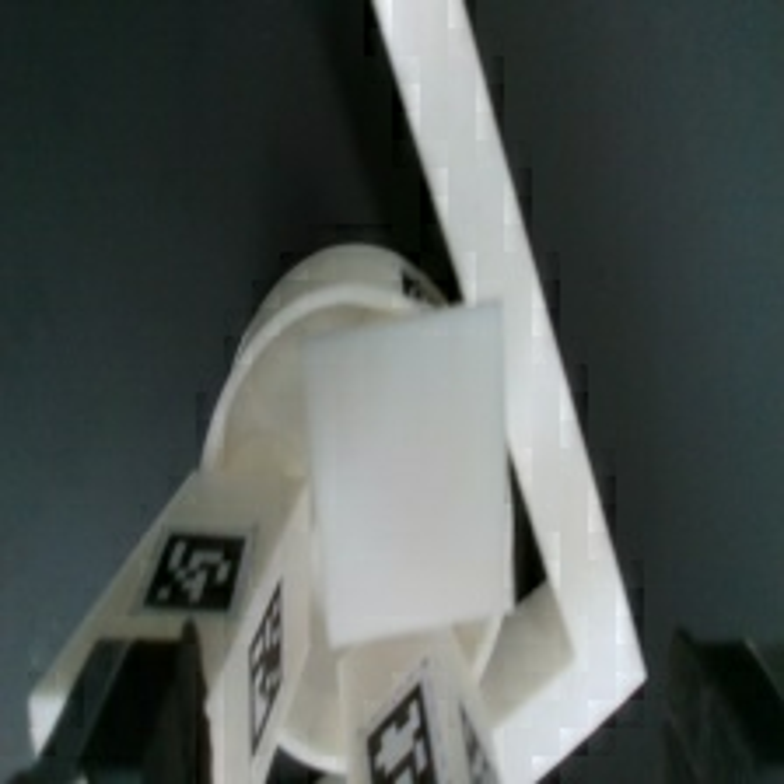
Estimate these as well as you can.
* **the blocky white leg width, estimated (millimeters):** 33
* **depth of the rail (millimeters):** 156
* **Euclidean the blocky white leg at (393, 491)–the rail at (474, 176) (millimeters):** 77
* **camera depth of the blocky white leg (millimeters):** 96
